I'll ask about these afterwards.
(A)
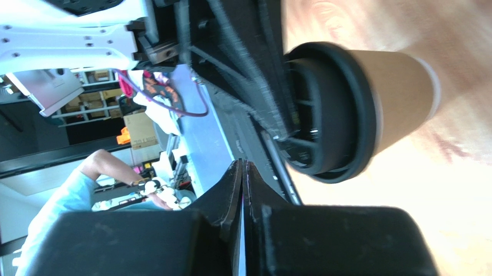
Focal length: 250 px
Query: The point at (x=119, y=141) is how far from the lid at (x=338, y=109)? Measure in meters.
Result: 4.258
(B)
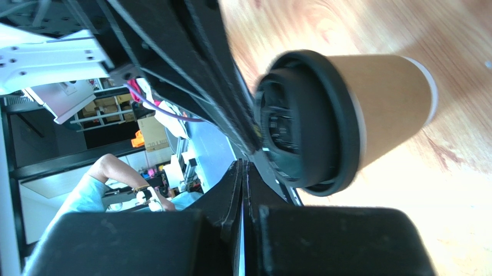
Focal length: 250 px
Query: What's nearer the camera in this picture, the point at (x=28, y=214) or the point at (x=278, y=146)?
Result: point at (x=278, y=146)
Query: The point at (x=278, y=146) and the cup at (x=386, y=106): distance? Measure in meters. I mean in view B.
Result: 0.061
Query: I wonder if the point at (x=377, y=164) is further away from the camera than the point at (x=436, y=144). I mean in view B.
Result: yes
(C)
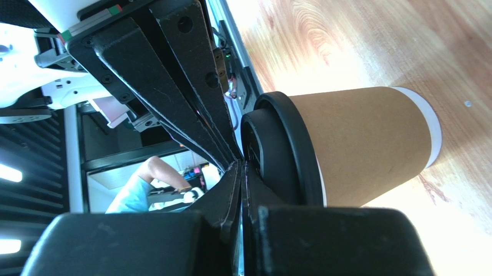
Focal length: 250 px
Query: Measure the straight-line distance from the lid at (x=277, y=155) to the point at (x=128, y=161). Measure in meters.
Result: 4.718
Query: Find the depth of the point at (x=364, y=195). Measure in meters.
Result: 0.130
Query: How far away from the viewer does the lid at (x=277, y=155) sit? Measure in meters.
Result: 0.118
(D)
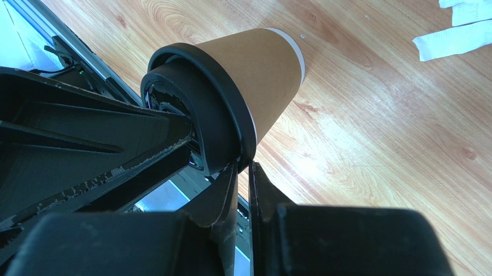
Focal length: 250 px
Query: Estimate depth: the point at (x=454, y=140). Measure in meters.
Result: 0.157
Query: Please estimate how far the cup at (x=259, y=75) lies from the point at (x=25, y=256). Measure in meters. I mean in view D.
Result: 0.133
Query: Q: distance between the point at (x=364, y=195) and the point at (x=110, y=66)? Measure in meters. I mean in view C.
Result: 0.140
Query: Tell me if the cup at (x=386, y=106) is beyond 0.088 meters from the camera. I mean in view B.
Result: yes
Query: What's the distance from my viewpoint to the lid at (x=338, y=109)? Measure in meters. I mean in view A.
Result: 0.124
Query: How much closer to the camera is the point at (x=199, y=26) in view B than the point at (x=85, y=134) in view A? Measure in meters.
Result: 4.255
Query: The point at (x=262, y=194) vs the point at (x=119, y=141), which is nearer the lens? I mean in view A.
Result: point at (x=262, y=194)
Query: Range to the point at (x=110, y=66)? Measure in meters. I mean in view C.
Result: 0.110
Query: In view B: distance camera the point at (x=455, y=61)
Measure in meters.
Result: 0.149
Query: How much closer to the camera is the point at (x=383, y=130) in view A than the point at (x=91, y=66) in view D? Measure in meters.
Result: 0.318
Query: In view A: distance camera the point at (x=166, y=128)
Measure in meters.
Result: 0.934
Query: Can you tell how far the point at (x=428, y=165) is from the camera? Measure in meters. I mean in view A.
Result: 0.191
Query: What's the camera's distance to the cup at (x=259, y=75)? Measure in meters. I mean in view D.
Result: 0.147
